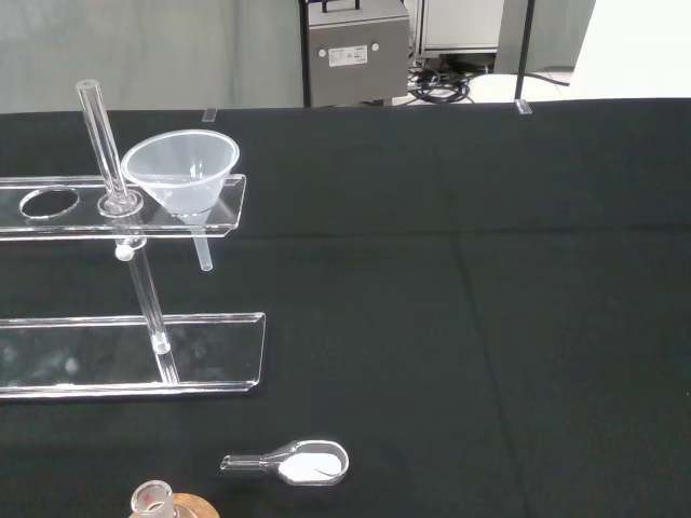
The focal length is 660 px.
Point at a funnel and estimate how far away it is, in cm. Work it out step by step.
Pixel: (181, 172)
Edges: (142, 142), (221, 188)
Span in pixels = sqrt((221 - 142)^2 + (188 - 142)^2) = 91 px
Physical span: about 7.5 cm
Depth = focal length * physical span / span in pixels = 660 * 7.5 / 91 = 54.4 cm
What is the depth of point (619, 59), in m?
1.502
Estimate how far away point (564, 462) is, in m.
0.567
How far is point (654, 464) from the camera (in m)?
0.566
